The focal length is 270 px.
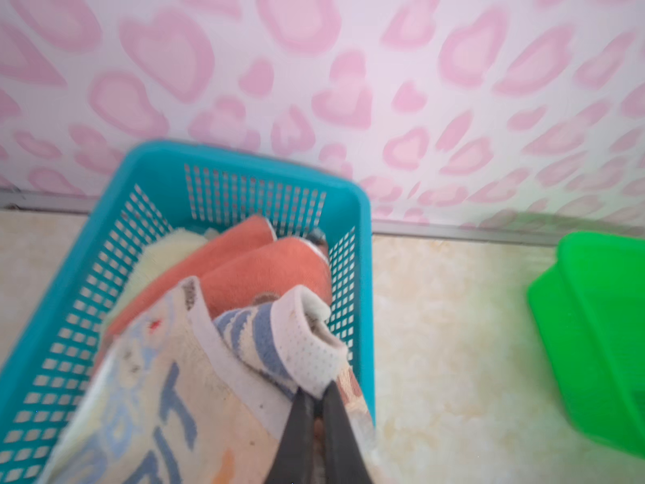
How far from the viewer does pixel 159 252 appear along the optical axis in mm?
267

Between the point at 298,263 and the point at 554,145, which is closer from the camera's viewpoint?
the point at 298,263

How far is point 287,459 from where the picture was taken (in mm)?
62

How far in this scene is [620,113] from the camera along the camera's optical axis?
0.32 meters

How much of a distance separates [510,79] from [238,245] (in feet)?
1.05

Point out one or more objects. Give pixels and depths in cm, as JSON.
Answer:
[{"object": "pale cream towel", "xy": [173, 247], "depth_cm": 27.6}, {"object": "striped towel", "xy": [267, 342], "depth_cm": 9.4}, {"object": "coral towel", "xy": [262, 268], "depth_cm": 26.6}]

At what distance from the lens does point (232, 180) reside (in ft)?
1.03

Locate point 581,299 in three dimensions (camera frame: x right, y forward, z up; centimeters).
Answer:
(29.8, 31.8, -6.2)

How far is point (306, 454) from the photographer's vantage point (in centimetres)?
6.3

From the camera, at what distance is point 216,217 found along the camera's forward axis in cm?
35.3

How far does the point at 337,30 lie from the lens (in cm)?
22.8

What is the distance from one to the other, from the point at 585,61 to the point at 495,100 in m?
0.08

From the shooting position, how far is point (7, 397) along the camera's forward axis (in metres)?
0.17

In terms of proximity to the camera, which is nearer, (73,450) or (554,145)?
(73,450)

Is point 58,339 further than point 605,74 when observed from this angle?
No

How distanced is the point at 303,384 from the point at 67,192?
0.46 m

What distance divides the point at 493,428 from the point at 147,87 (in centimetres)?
51.4

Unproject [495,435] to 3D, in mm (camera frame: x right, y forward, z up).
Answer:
(204, 325, -214)
